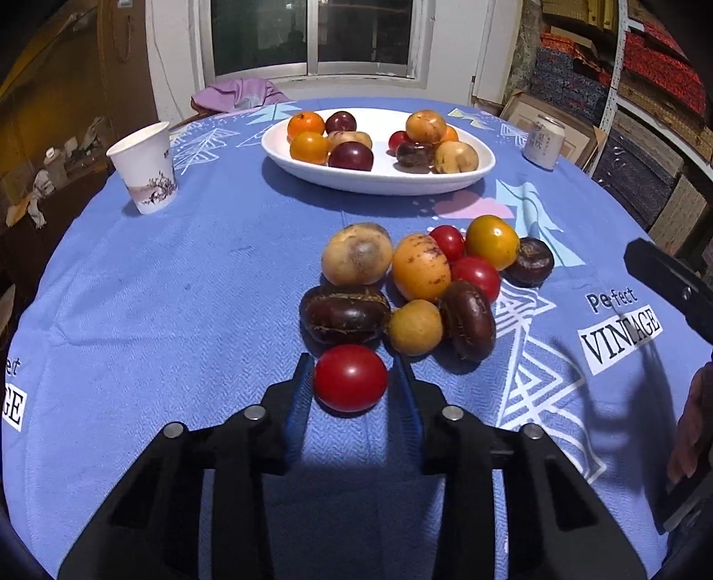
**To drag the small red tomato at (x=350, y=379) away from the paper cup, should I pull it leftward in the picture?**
no

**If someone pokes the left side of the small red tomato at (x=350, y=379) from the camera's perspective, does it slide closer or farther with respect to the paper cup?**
farther

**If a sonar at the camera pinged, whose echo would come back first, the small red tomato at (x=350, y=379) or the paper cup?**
the small red tomato

